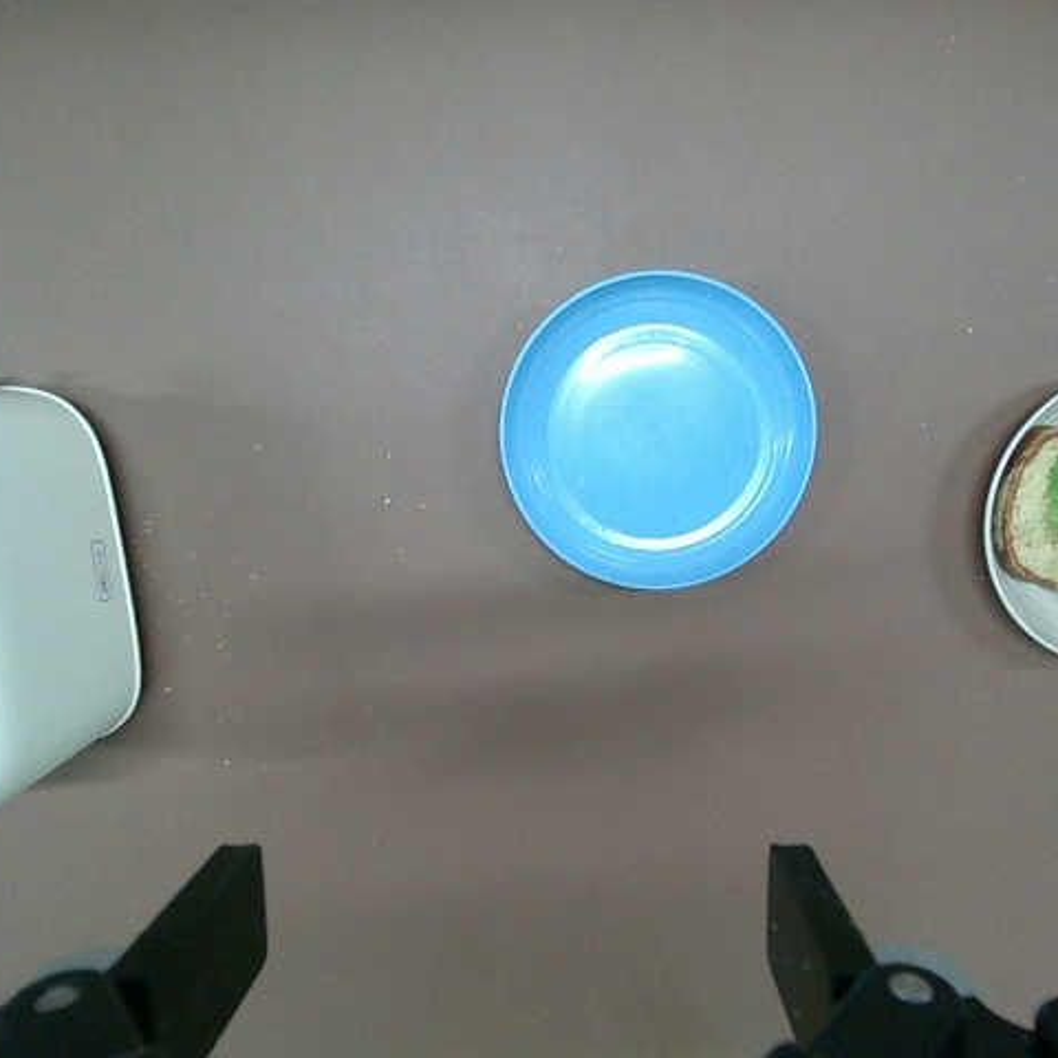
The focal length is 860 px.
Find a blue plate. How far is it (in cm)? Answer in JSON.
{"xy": [657, 435], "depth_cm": 55.4}
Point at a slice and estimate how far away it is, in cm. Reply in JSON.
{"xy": [1034, 552], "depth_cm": 55.5}
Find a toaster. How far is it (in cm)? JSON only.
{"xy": [1, 660], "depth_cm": 42.5}
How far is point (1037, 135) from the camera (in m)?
0.54
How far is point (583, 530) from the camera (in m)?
0.56
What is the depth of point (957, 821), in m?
0.61
